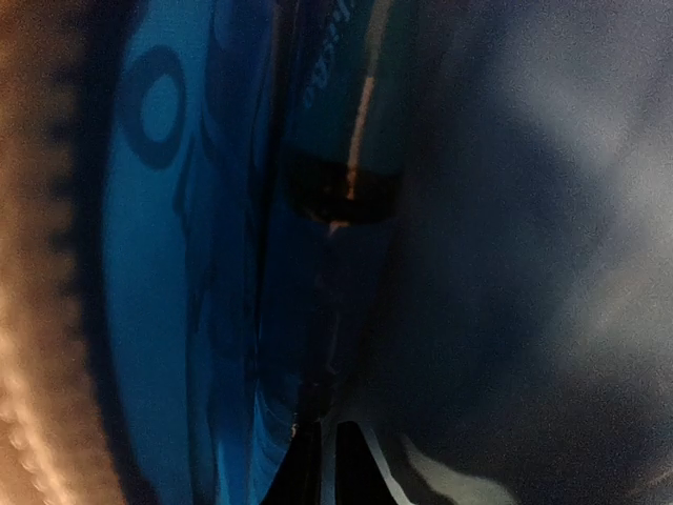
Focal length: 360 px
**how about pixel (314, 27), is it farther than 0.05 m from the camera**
yep

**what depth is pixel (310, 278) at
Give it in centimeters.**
Around 8.3 cm.

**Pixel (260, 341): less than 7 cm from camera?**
nope

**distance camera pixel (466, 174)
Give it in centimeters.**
Looks like 6.6 cm.

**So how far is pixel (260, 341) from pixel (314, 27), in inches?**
Approximately 3.1 in.

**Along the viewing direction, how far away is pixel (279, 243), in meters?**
Depth: 0.085 m.

